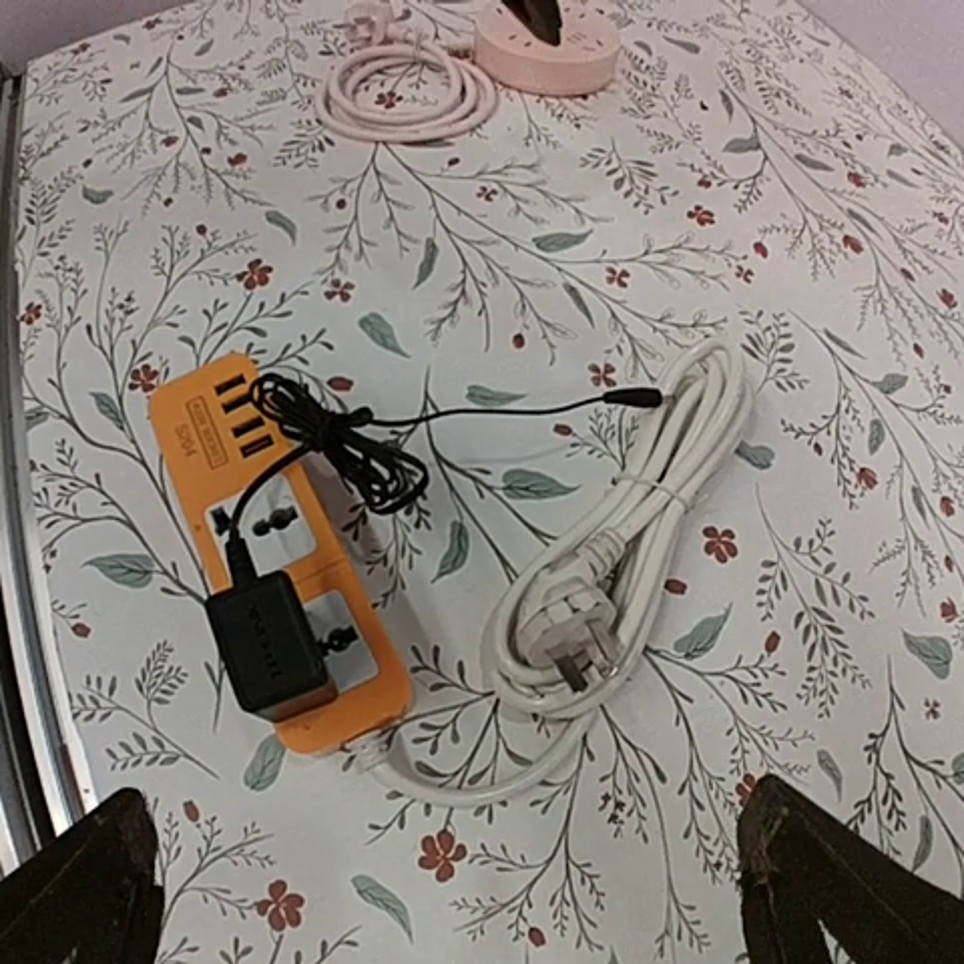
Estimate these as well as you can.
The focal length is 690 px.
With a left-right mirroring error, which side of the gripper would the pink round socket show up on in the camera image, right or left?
Left
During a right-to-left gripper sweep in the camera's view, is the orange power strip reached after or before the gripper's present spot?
After
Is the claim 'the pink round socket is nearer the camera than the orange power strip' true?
No
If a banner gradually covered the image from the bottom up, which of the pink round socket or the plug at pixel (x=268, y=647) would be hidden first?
The plug
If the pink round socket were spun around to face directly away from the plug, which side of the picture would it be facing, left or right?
Right
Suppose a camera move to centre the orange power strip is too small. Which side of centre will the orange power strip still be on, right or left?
Left
